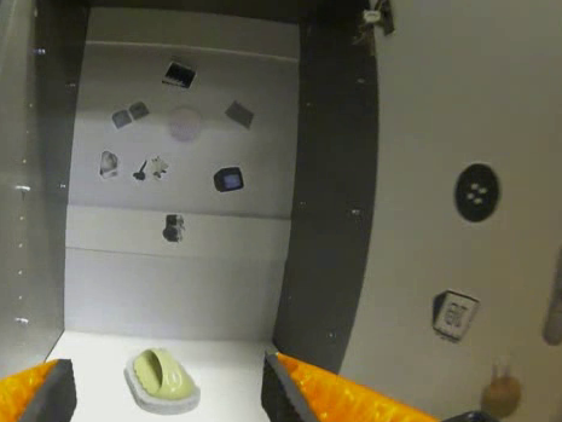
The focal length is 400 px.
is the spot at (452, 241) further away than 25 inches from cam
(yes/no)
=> No
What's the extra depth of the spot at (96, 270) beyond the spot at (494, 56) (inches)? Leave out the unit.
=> 12.6
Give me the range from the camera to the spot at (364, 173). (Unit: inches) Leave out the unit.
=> 15.4
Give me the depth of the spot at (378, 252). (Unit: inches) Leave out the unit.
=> 13.8
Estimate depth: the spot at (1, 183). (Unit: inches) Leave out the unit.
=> 10.3
